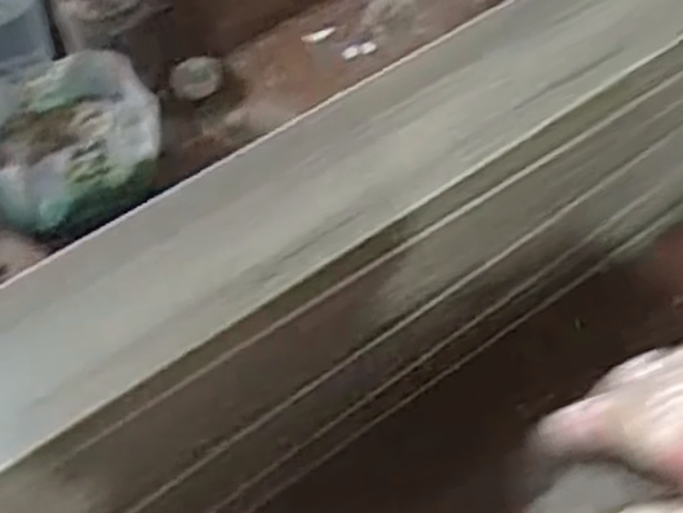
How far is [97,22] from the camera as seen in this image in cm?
60.2

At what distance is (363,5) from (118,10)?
191mm

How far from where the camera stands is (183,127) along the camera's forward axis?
64.3cm

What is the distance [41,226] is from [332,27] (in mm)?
265

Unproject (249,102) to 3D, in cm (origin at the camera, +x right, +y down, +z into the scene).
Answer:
(-6.2, -10.3, 65.2)

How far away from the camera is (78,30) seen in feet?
1.987

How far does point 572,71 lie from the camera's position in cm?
39.5

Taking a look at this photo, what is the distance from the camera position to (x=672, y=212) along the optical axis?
61.1 cm

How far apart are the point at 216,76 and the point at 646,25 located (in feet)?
1.058

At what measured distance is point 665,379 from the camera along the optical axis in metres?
0.373

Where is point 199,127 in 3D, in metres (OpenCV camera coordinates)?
(-0.096, -0.086, 0.644)

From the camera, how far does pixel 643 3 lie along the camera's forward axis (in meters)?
0.403

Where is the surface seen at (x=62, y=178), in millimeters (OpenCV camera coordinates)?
(-156, -43, 529)

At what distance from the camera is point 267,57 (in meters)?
0.676

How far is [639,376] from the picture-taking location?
15.26 inches
